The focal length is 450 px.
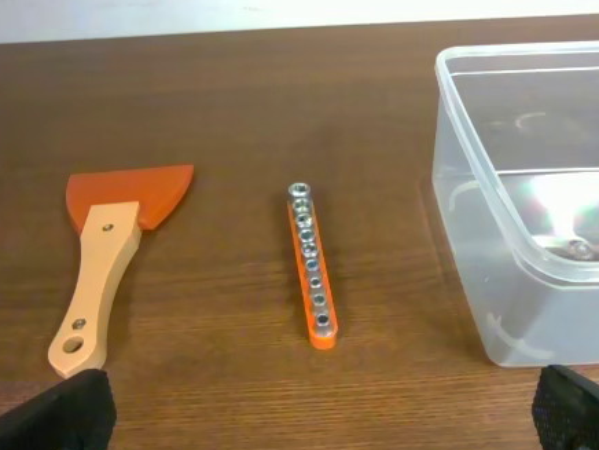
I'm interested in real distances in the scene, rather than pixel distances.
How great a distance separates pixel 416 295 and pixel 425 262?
0.092ft

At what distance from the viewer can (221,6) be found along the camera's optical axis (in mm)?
559

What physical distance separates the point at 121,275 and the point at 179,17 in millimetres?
398

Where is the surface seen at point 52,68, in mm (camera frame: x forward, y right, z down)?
(523, -278, -177)

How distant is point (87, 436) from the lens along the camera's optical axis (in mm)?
87

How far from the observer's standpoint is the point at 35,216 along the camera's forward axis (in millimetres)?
344

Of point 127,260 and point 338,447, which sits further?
point 127,260

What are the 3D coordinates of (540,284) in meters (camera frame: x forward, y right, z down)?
(0.183, 0.103, 0.025)

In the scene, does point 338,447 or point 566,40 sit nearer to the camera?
point 338,447

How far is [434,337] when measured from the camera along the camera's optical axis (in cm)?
24.9

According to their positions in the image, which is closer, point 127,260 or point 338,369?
point 338,369

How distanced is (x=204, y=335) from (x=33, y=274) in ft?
0.428

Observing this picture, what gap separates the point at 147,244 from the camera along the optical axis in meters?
0.316

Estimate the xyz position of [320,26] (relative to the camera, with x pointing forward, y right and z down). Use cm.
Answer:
(57.0, 2.8, -25.2)

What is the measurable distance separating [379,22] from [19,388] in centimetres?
53.9

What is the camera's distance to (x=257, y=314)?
0.269 metres

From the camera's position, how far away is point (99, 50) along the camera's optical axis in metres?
0.551

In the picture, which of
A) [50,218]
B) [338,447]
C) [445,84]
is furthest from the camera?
[50,218]

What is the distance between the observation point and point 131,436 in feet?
0.730

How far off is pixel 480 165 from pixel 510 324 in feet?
0.259

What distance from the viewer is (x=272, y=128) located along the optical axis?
1.347 ft

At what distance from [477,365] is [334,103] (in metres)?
0.285

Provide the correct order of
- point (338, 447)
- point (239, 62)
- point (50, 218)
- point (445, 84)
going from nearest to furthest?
point (338, 447), point (445, 84), point (50, 218), point (239, 62)
